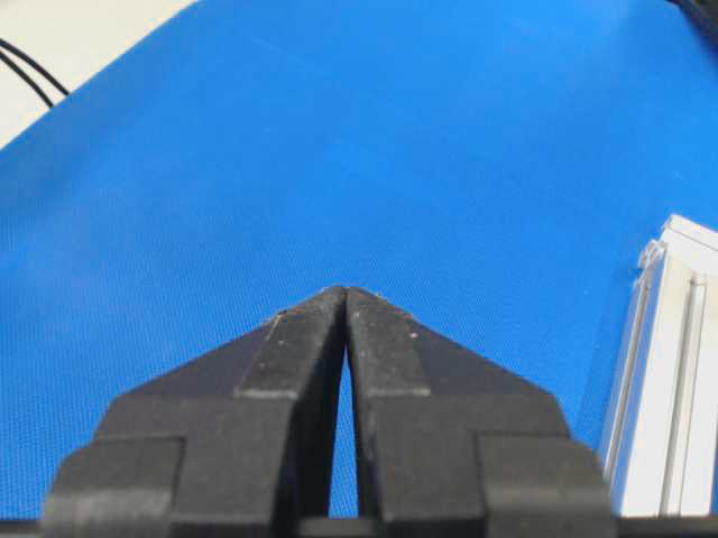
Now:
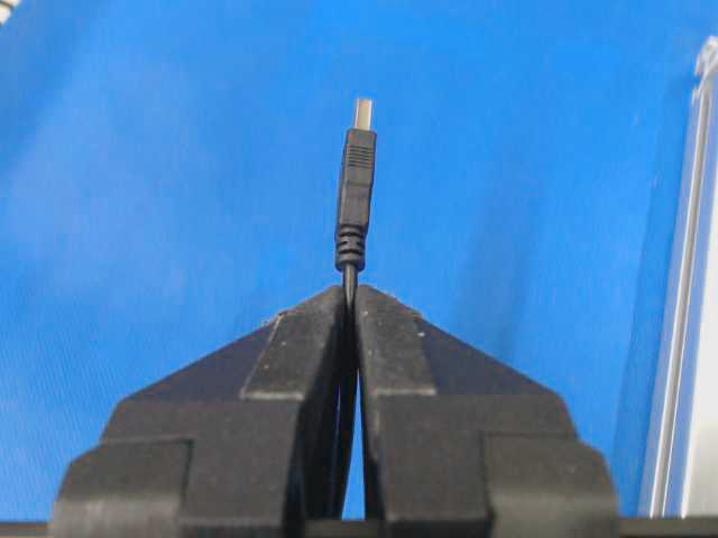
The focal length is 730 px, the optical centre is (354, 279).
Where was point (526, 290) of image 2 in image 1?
hidden
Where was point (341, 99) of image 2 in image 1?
[338, 222]
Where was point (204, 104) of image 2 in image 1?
[219, 202]
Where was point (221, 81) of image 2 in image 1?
[237, 187]
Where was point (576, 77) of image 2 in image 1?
[539, 247]
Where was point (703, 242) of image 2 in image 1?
[634, 397]
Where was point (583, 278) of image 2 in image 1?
hidden
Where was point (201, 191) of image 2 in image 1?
[202, 270]
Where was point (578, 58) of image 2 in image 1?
[542, 233]
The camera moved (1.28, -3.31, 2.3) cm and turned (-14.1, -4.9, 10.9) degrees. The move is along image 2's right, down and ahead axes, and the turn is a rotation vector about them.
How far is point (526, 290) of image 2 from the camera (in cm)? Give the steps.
In image 1: hidden, so can't triangulate
Depth ~ 24.8 cm
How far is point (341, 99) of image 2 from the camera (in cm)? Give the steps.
In image 1: (338, 222)
Lens distortion: small
With the camera's turn undone = (338, 222) rotated by (14.1, 4.9, -10.9) degrees = (372, 33)
Disparity in y = 33 - 99 = -66 px
Pixels from centre = 33 - 279 = -246 px
Depth = (focal length * move down - pixels from centre * move ahead) / disparity = (730 * (-3.31) - (-246) * 2.3) / (-66) = (-2416.3 - (-565.8)) / (-66) = -1850.5 / (-66) = 28.0 cm
